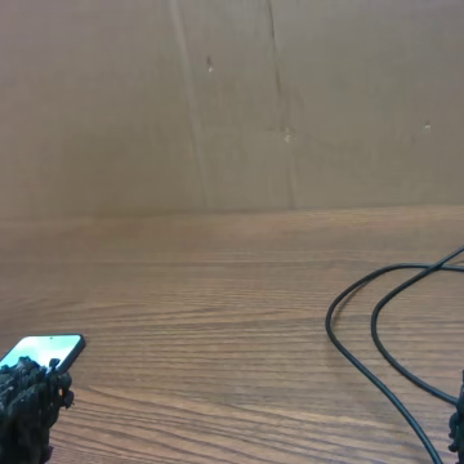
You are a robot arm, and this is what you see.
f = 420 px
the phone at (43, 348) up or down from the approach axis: Down.
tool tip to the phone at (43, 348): 400 mm.
